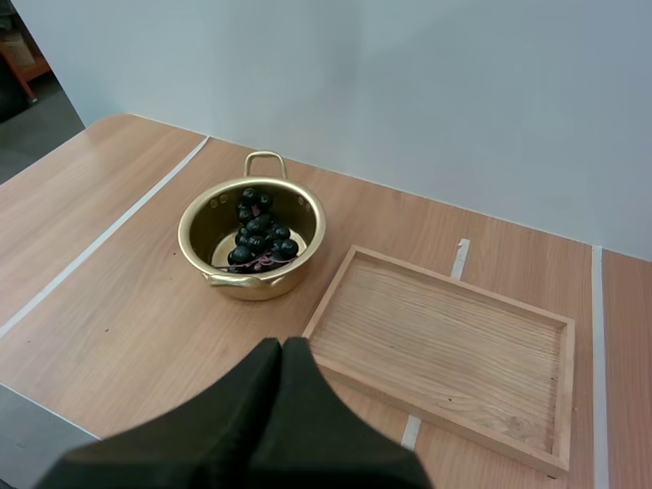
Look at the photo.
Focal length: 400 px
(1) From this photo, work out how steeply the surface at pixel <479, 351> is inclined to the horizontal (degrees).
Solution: 0
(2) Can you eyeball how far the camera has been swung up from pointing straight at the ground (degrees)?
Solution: 41
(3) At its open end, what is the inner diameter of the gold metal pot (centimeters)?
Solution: 15
